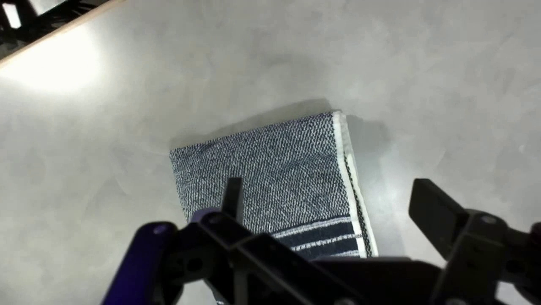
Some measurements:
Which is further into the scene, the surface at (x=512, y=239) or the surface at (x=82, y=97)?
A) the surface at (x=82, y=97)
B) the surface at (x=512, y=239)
A) the surface at (x=82, y=97)

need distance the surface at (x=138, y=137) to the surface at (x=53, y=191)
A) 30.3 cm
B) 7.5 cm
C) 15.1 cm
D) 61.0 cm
C) 15.1 cm

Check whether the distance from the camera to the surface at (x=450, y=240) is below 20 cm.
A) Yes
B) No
A) Yes

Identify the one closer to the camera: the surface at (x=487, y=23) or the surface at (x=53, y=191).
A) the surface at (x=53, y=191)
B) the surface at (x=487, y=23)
B) the surface at (x=487, y=23)

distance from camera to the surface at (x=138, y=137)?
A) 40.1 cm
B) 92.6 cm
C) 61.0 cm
A) 40.1 cm

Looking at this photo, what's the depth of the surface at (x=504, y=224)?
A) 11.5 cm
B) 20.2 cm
A) 11.5 cm

